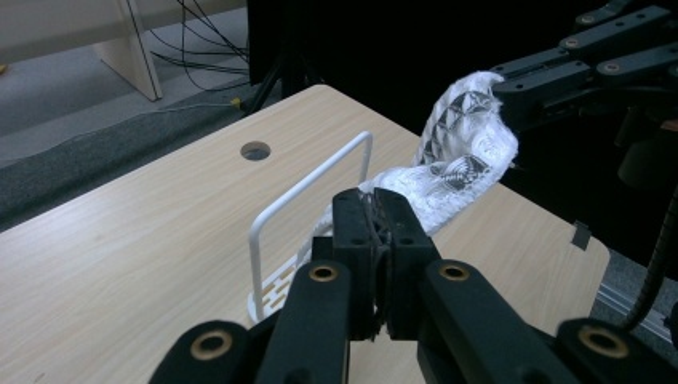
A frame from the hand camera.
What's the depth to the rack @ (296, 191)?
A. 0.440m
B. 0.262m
B
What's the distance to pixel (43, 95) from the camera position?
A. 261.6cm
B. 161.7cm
B
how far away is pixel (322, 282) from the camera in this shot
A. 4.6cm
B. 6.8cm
B
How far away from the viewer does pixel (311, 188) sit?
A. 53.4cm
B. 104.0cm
A
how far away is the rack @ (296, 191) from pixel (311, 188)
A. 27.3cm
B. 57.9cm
A
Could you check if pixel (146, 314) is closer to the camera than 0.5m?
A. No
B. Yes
B
